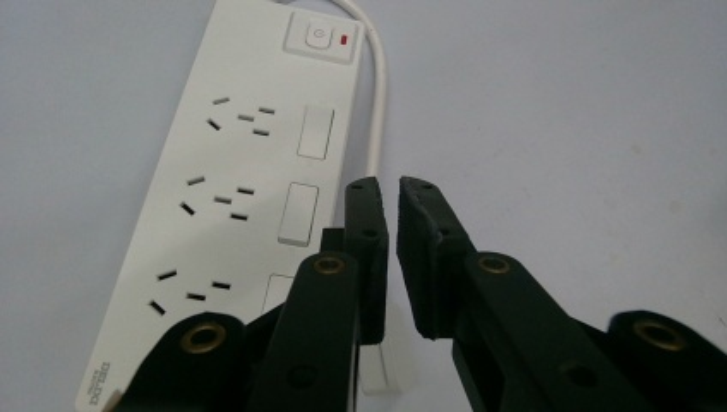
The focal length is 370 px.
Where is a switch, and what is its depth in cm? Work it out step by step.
Position in the image: (294, 234)
Endpoints: (292, 245), (303, 186)
Span in the image = √((303 - 292)² + (245 - 186)²) = 60 px
Real span ≈ 2.8 cm
Depth = focal length × real span / span in the image = 370 × 2.8 / 60 = 17.3 cm
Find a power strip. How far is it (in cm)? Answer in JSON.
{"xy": [239, 210], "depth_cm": 17.0}
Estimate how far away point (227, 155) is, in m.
0.177
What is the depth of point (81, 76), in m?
0.206
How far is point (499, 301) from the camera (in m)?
0.064
